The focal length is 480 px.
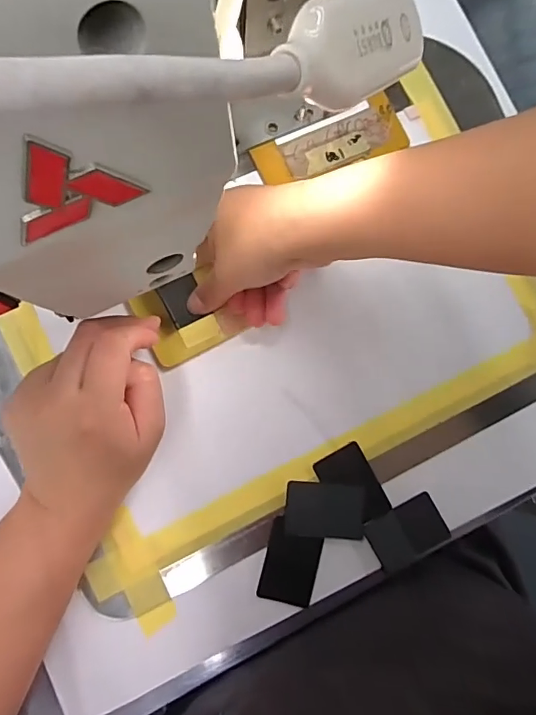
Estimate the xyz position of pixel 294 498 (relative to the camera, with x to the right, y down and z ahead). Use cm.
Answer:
(1.8, 9.4, 31.8)

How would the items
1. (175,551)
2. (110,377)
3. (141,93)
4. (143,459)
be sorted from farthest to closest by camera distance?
1. (175,551)
2. (143,459)
3. (110,377)
4. (141,93)

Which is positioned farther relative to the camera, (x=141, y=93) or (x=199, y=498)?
(x=199, y=498)

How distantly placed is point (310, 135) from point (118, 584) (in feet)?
1.101

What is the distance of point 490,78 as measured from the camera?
1.236ft

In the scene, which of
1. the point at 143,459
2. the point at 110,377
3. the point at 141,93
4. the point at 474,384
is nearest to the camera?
the point at 141,93

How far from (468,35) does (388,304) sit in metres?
0.235

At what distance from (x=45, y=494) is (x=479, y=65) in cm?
43.7

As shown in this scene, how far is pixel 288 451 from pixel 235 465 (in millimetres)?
38

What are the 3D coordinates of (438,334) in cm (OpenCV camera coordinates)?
(12.4, -1.7, 34.7)

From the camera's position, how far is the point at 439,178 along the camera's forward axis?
19.1 centimetres

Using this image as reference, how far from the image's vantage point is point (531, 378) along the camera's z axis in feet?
1.149

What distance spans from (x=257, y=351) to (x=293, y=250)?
4.20 inches

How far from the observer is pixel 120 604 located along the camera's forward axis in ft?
0.990

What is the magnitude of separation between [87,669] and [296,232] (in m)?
0.293

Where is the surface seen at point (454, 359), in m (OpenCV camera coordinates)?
(0.134, 0.002, 0.344)

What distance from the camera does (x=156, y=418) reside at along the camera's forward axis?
0.265 meters

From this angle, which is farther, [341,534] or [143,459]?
[341,534]

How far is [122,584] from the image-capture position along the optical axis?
302mm

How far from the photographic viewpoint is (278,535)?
0.313 m

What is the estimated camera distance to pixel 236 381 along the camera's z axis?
32.9 centimetres

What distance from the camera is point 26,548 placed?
26.0 cm

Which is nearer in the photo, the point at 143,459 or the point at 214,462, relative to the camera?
the point at 143,459
